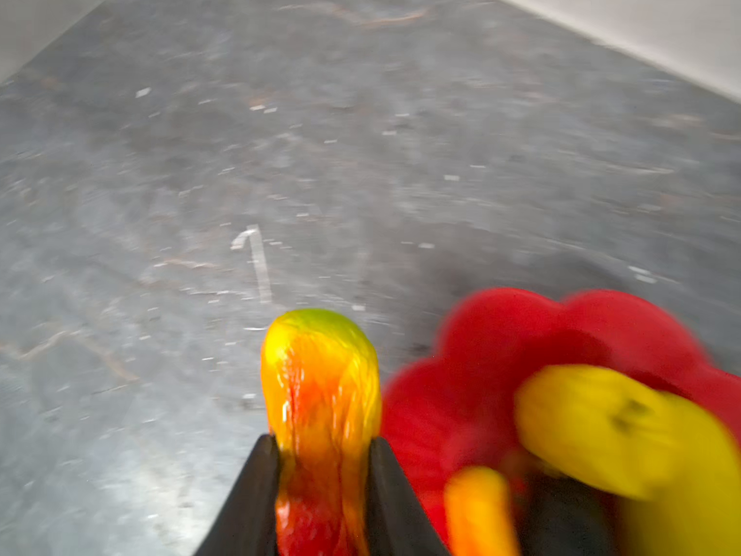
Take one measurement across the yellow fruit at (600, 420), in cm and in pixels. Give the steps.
True span ≈ 6.1 cm
Opposite edges: (574, 478), (622, 374)
Apparent span = sqrt((622 - 574)^2 + (478 - 374)^2) = 115 px
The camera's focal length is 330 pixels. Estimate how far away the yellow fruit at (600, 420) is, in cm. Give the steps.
Depth = focal length * true span / apparent span = 330 * 6.1 / 115 = 17.5 cm
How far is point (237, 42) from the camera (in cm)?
36.9
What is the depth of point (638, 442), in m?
0.173
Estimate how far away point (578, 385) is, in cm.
18.8
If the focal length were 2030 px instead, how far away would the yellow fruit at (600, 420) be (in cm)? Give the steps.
Depth = focal length * true span / apparent span = 2030 * 6.1 / 115 = 107.7 cm
